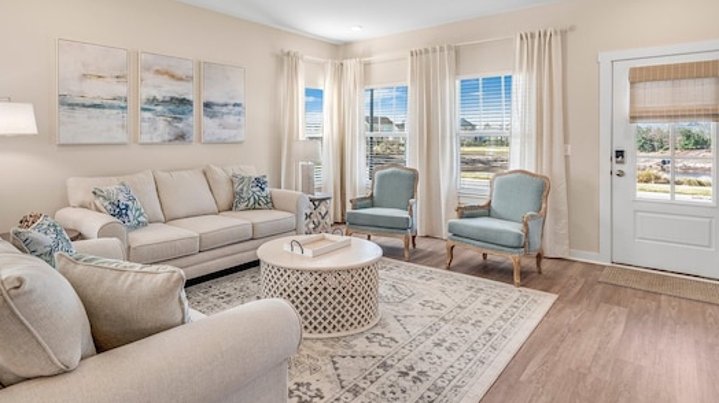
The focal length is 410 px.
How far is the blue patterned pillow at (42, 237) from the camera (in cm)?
176.9
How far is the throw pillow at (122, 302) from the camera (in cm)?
123.4
